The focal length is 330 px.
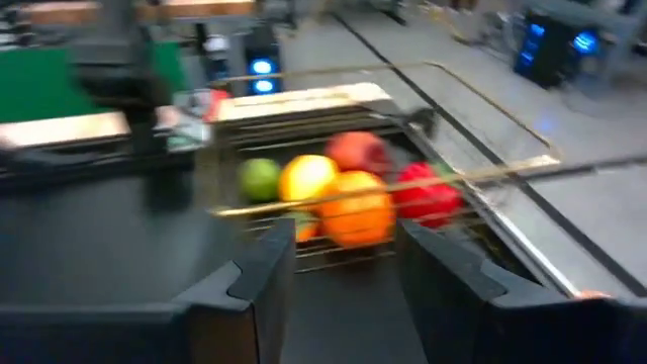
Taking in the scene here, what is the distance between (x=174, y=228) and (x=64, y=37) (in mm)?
1275

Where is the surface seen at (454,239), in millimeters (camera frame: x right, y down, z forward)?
(142, 64, 349)

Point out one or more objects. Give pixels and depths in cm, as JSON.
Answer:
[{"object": "green fruit", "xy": [260, 179], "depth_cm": 36.3}, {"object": "lemon", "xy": [306, 177], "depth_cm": 34.9}]

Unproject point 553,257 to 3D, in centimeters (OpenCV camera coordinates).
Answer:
(96.4, 32.4, 134.9)

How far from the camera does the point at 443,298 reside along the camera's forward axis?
7.4 centimetres

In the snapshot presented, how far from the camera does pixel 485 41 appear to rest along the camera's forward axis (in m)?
3.42

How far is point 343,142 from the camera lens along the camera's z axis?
0.38m

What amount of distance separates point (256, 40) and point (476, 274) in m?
1.98

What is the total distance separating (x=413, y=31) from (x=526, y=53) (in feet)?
4.68

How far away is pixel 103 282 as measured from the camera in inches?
12.05

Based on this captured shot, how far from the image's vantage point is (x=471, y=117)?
2218 millimetres

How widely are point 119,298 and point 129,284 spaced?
0.01m

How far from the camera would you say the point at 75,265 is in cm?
32.1

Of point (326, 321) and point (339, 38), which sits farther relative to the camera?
point (339, 38)

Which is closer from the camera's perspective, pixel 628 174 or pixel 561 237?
pixel 561 237

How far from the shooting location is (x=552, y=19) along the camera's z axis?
8.201ft

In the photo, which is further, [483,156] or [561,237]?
[483,156]

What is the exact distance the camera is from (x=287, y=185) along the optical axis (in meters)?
0.35
